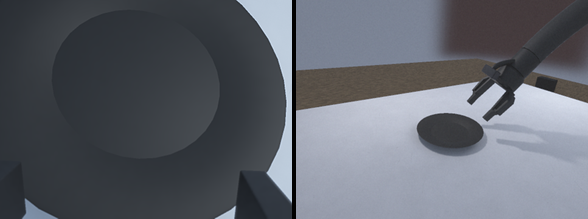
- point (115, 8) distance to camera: 8 inches
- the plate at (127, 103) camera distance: 7 inches
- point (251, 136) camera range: 7 inches
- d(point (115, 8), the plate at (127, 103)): 3 inches
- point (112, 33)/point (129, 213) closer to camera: point (129, 213)
